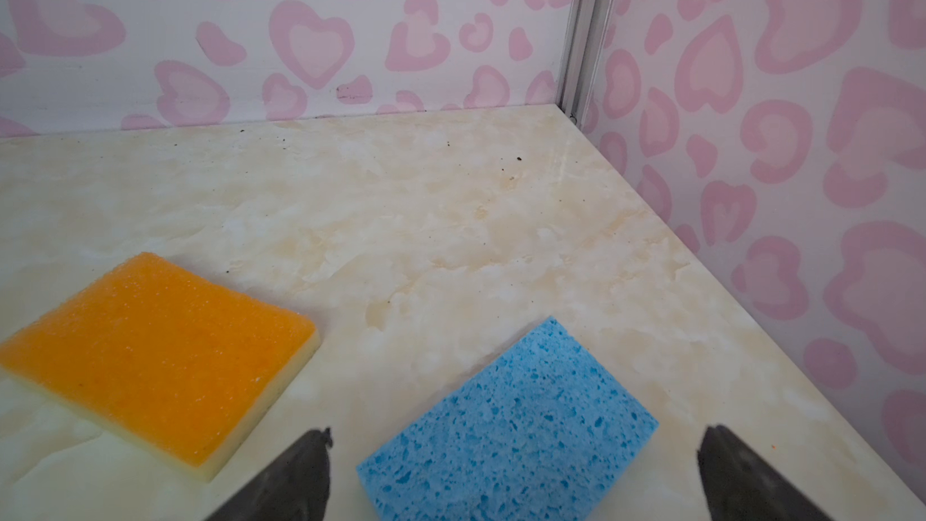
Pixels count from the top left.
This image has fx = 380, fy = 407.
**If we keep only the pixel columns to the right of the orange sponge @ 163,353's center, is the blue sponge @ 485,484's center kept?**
Yes.

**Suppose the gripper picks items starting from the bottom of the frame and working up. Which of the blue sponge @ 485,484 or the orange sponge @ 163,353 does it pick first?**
The blue sponge.

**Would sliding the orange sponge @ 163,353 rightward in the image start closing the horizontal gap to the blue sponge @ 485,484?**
Yes.

